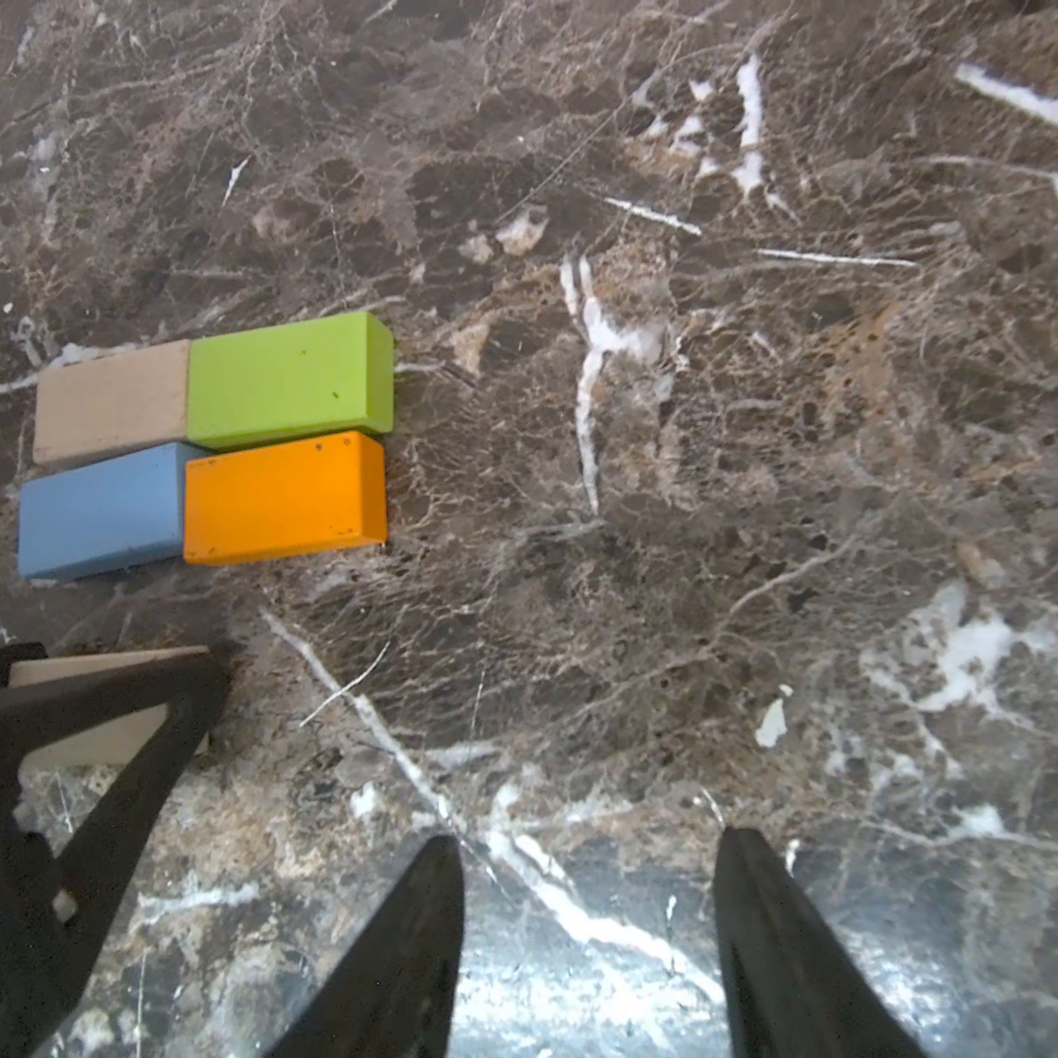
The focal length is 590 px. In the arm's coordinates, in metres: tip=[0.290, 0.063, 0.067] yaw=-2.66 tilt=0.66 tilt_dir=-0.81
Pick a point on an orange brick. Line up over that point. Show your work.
Orange brick: at (282, 501)
Spot straight below the gripper: (643, 778)
Error right in the image ≈ -0.100 m
Error up in the image ≈ 0.068 m
Image right, in the arm's axes = (cos(yaw), sin(yaw)) = (cos(-2.66), sin(-2.66)) = (-0.886, -0.463)
Image up, in the arm's axes = (-sin(yaw), cos(yaw)) = (0.463, -0.886)
Move = error right · image right + error up · image up = -0.100 · (-0.886, -0.463) + 0.068 · (0.463, -0.886) = (0.120, -0.014) m
Goal = tip + move = (0.290, 0.063) + (0.120, -0.014) = (0.410, 0.049) m
Distance to move = √(0.120² + (-0.014)²) = 0.121 m
Already lined up (within 0.02 m)? 0.121 ≥ 0.02, so no
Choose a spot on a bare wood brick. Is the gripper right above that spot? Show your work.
Bare wood brick: at (111, 399)
Spot straight below the gripper: (643, 778)
Error right in the image ≈ -0.165 m
Error up in the image ≈ 0.101 m
Image right, in the arm's axes = (cos(yaw), sin(yaw)) = (cos(-2.66), sin(-2.66)) = (-0.886, -0.463)
Image up, in the arm's axes = (-sin(yaw), cos(yaw)) = (0.463, -0.886)
Move = error right · image right + error up · image up = -0.165 · (-0.886, -0.463) + 0.101 · (0.463, -0.886) = (0.193, -0.013) m
Goal = tip + move = (0.290, 0.063) + (0.193, -0.013) = (0.483, 0.050) m
Distance to move = √(0.193² + (-0.013)²) = 0.193 m
Lined up (within 0.02 m)? 0.193 ≥ 0.02, so no
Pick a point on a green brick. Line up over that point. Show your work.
Green brick: at (287, 381)
Spot straight below the gripper: (643, 778)
Error right in the image ≈ -0.101 m
Error up in the image ≈ 0.101 m
Image right, in the arm's axes = (cos(yaw), sin(yaw)) = (cos(-2.66), sin(-2.66)) = (-0.886, -0.463)
Image up, in the arm's axes = (-sin(yaw), cos(yaw)) = (0.463, -0.886)
Move = error right · image right + error up · image up = -0.101 · (-0.886, -0.463) + 0.101 · (0.463, -0.886) = (0.136, -0.043) m
Goal = tip + move = (0.290, 0.063) + (0.136, -0.043) = (0.426, 0.020) m
Distance to move = √(0.136² + (-0.043)²) = 0.143 m
Already lined up (within 0.02 m)? 0.143 ≥ 0.02, so no
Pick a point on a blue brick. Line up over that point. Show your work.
Blue brick: at (102, 510)
Spot straight below the gripper: (643, 778)
Error right in the image ≈ -0.163 m
Error up in the image ≈ 0.067 m
Image right, in the arm's axes = (cos(yaw), sin(yaw)) = (cos(-2.66), sin(-2.66)) = (-0.886, -0.463)
Image up, in the arm's axes = (-sin(yaw), cos(yaw)) = (0.463, -0.886)
Move = error right · image right + error up · image up = -0.163 · (-0.886, -0.463) + 0.067 · (0.463, -0.886) = (0.175, 0.016) m
Goal = tip + move = (0.290, 0.063) + (0.175, 0.016) = (0.465, 0.079) m
Distance to move = √(0.175² + 0.016²) = 0.176 m
Already lined up (within 0.02 m)? 0.176 ≥ 0.02, so no
